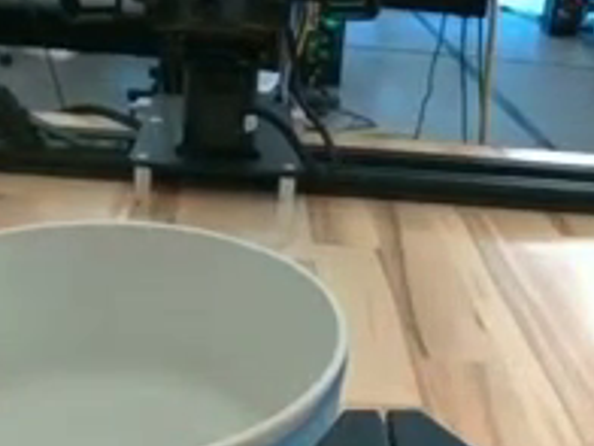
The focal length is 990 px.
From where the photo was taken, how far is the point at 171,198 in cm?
71.5

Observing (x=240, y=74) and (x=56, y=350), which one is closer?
(x=56, y=350)

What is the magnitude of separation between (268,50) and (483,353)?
0.30 m

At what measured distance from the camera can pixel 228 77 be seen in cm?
71.9

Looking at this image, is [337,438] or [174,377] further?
[174,377]

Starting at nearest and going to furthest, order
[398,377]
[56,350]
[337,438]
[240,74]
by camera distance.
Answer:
[337,438]
[56,350]
[398,377]
[240,74]

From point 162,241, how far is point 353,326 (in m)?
0.18

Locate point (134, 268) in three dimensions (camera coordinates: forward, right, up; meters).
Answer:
(0.390, -0.064, -0.018)

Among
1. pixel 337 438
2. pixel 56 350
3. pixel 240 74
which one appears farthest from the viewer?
pixel 240 74

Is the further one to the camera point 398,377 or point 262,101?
point 262,101

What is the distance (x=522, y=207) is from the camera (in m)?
0.76

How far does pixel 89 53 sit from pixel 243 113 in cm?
50.3

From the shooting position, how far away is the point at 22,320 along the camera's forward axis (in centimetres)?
38.1

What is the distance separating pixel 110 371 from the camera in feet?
1.28

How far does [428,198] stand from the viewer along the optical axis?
29.84 inches

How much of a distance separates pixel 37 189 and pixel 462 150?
34.9 centimetres

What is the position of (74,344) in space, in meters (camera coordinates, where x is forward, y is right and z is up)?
(0.390, -0.088, -0.048)

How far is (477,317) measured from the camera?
56.5cm

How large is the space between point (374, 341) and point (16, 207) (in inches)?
11.17

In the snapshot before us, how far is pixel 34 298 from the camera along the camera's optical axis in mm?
383

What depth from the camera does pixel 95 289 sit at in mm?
390

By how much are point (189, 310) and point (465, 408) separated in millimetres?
152

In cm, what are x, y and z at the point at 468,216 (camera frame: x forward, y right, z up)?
(73.3, 12.7, 0.4)
